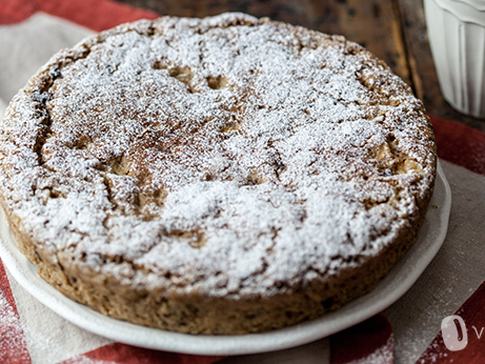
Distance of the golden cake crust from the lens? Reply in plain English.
About 447 millimeters from the camera.

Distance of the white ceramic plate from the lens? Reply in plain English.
About 406 millimeters from the camera.

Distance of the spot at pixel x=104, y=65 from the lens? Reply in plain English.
About 503 millimeters from the camera.

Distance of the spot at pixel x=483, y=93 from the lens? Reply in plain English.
About 566 millimeters from the camera.

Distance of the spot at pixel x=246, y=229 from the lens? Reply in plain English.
About 414 millimeters from the camera.

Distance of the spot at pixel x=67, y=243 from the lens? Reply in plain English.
About 409 millimeters from the camera.

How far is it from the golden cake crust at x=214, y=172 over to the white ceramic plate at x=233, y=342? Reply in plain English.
Approximately 91 millimeters.

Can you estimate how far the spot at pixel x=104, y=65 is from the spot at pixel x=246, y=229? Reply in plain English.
151 millimeters

